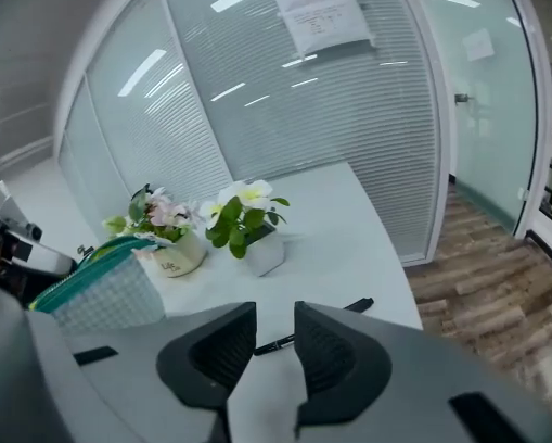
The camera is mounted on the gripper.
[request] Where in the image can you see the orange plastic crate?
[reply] can't see any orange plastic crate
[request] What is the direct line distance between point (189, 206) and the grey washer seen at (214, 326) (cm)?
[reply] no grey washer visible
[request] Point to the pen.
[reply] (357, 304)
